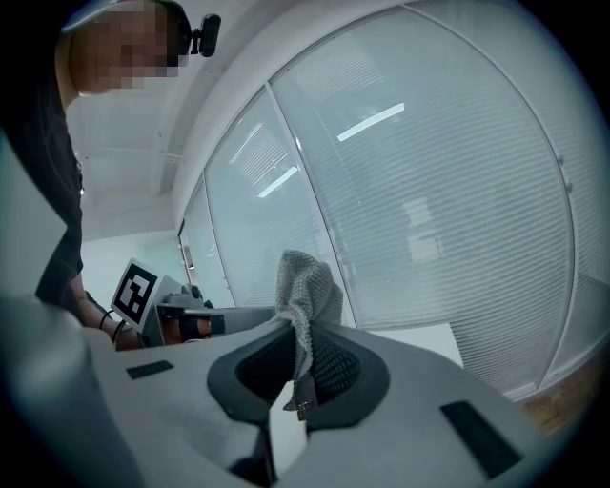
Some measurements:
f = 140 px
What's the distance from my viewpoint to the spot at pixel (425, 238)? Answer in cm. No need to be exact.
40 centimetres
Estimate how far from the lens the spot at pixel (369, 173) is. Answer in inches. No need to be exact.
18 inches
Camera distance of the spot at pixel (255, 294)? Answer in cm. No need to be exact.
94 centimetres
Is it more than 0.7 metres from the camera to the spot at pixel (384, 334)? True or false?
false
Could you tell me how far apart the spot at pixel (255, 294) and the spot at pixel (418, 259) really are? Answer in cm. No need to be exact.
95 centimetres
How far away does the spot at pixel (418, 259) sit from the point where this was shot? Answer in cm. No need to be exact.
42 centimetres
